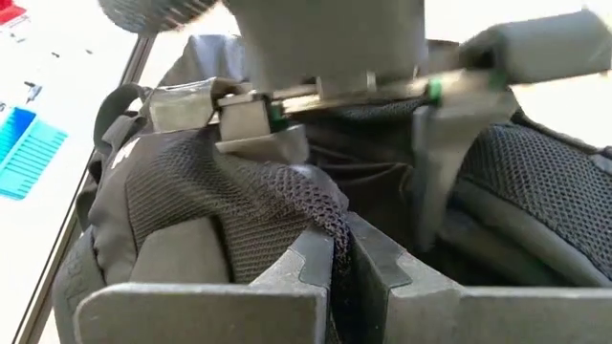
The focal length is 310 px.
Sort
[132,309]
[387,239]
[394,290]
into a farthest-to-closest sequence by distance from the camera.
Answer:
[387,239] > [394,290] > [132,309]

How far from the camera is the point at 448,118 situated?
9.8 cm

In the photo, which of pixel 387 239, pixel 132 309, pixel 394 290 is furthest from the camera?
pixel 387 239

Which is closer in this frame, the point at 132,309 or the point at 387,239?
the point at 132,309

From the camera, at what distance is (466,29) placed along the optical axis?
330mm

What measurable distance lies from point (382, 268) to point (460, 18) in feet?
1.21

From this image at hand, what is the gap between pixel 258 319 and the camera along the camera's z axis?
1.38 inches

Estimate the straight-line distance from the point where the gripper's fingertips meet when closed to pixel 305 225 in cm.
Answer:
1.8

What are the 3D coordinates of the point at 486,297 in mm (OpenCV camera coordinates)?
(20, 14, 34)

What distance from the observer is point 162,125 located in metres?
0.13

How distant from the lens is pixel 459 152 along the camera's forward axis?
10.5 centimetres

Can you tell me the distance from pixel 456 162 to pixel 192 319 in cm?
9.9

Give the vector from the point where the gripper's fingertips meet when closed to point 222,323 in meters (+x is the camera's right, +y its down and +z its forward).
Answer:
(-0.020, -0.002, -0.074)

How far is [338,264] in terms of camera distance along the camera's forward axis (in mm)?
82

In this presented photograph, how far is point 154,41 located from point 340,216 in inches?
25.73

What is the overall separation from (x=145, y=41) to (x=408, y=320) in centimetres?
68.9

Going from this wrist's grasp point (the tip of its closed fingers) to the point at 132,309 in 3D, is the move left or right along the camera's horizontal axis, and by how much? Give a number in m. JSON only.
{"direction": "left", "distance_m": 0.030}

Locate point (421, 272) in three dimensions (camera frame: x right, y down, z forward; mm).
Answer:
(23, 20, 64)

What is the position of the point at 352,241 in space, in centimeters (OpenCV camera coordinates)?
(1.2, 1.8, 8.3)

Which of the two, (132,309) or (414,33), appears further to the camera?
(414,33)

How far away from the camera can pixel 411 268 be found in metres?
0.07

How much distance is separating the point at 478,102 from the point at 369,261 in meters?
0.06

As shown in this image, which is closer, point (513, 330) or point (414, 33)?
point (513, 330)

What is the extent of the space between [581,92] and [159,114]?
32.2 cm

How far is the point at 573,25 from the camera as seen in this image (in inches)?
3.32

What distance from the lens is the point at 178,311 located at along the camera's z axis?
3.5 cm
